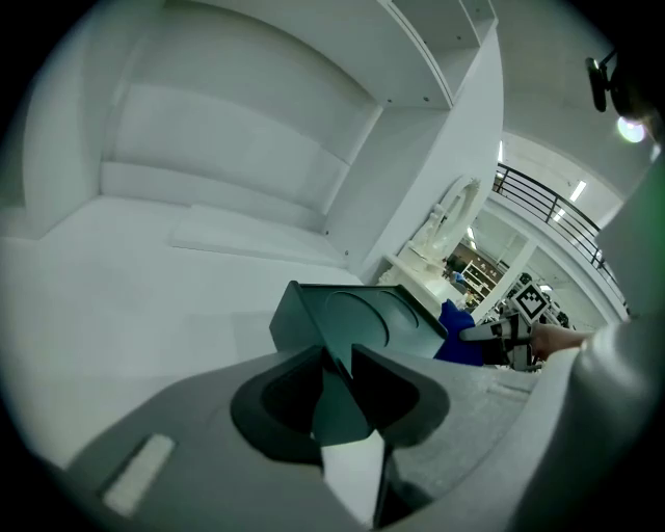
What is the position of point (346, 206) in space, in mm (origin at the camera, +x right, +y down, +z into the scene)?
(39, -195, 481)

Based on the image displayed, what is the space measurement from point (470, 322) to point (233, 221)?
0.575 meters

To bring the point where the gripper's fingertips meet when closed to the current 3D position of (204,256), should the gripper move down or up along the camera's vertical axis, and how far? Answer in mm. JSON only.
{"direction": "up", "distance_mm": 71}

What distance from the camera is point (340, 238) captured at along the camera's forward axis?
49.0cm

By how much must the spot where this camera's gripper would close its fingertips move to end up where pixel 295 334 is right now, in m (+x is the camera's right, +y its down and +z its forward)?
(-0.041, 0.005, 0.017)

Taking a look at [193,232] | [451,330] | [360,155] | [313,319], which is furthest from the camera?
[360,155]

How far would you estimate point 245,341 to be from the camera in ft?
0.503

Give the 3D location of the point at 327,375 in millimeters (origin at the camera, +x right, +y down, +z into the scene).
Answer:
(-5, 79, 100)

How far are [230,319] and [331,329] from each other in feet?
0.418

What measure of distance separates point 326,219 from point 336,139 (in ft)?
0.882

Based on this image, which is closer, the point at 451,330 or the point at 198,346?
the point at 198,346

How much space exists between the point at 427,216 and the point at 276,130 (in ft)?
3.100

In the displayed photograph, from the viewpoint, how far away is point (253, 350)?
149 mm

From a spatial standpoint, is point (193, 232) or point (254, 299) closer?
point (254, 299)

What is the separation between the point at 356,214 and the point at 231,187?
1.166 feet

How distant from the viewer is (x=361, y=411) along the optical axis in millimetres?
80

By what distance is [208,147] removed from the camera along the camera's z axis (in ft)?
0.866

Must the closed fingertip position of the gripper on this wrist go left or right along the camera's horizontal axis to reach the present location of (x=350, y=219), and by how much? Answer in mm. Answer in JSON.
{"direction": "right", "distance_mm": 42}

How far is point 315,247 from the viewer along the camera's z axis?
43.2cm

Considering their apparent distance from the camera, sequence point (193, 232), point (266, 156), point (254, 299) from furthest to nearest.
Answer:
1. point (266, 156)
2. point (193, 232)
3. point (254, 299)

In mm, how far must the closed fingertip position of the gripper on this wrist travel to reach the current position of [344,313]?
44

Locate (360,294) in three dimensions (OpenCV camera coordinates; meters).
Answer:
(0.032, 0.035, 0.193)

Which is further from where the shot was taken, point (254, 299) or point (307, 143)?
point (307, 143)

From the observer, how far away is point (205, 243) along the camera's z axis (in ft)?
0.749

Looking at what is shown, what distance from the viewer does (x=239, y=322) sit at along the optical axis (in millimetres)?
167

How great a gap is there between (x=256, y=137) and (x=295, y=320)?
45.5cm

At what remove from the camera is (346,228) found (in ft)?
1.559
